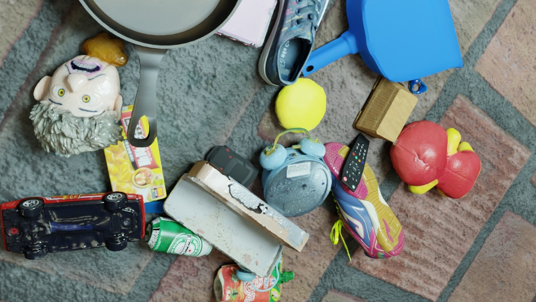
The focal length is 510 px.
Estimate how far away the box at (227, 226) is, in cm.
79.8
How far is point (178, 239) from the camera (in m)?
0.783
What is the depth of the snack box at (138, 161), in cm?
75.2
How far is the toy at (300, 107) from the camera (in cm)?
84.2
